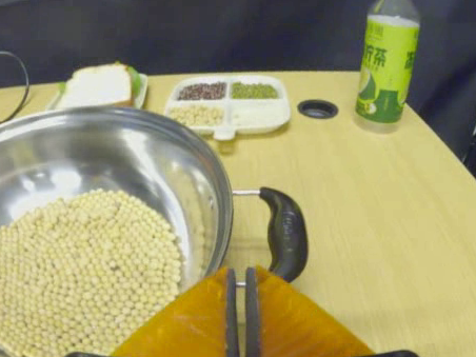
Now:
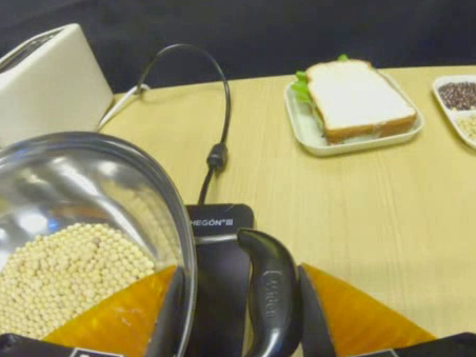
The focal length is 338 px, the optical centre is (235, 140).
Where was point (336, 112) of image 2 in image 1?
[70, 100]
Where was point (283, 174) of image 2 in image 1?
hidden
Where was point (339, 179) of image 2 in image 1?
hidden
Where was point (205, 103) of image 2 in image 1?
[15, 98]
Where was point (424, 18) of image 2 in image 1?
[223, 32]
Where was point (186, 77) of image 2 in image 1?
[22, 82]
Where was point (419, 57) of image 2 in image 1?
[219, 69]
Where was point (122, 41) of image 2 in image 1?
out of view
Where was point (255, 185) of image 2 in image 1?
hidden
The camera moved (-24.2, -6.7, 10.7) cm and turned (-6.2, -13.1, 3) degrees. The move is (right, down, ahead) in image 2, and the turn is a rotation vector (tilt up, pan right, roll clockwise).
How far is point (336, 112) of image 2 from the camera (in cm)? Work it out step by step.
In image 1: (70, 100)
Lens distortion: too large to triangulate
Depth: about 35.9 cm
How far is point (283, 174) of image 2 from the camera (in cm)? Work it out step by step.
In image 1: hidden, so can't triangulate
Depth: about 34.8 cm
